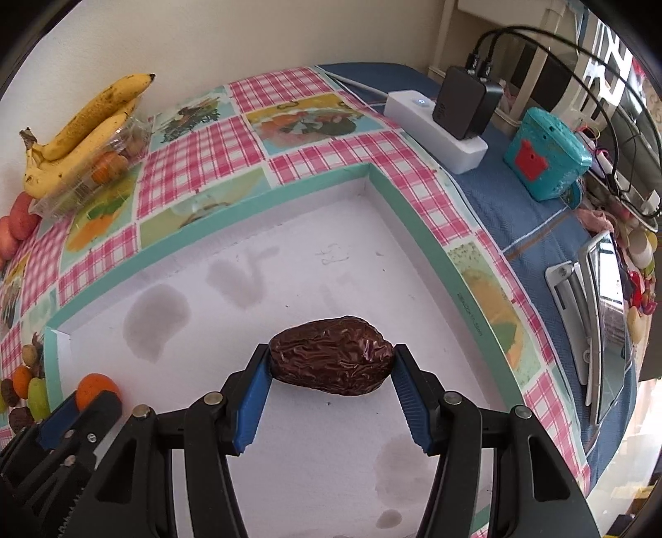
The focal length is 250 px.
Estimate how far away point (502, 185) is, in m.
0.197
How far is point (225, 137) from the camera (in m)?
0.207
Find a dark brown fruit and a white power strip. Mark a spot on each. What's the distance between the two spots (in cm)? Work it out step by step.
Dark brown fruit: pixel (339, 355), depth ≈ 9.8 cm
White power strip: pixel (410, 109), depth ≈ 19.9 cm
Gap in the image plane ≈ 21.6 cm
Depth gap = 19.9 - 9.8 = 10.1 cm
Total distance = √(gap in the image plane² + depth gap²) = √(21.6² + 10.1²) = 23.8 cm
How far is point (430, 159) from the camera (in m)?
0.191
